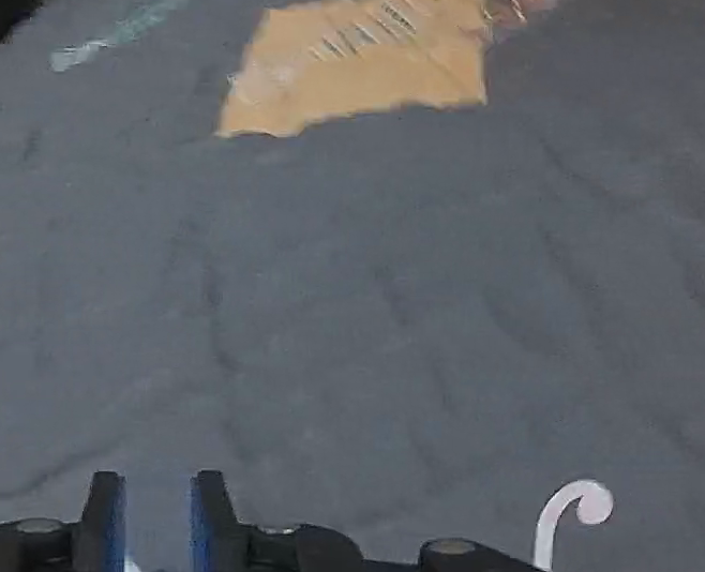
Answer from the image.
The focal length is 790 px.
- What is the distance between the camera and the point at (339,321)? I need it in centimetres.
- 34.7 cm from the camera.
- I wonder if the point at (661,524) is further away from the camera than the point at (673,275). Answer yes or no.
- No.
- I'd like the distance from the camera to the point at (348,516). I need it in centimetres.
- Around 26.9 cm.
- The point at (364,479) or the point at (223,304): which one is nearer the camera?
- The point at (364,479) is closer.
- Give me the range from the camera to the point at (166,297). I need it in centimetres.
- Roughly 40.7 cm.
